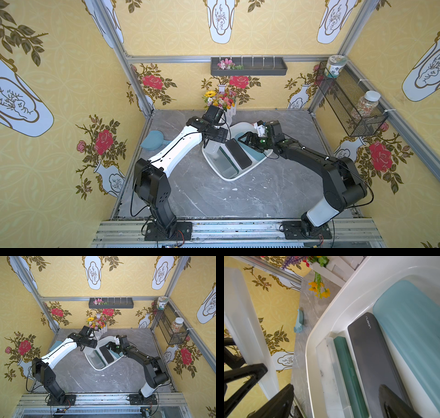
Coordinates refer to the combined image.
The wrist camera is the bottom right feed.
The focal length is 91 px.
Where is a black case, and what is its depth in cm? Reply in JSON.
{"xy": [374, 356], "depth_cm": 18.0}
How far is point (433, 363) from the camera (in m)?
0.123
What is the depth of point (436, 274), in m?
0.132
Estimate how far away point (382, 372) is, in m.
0.167
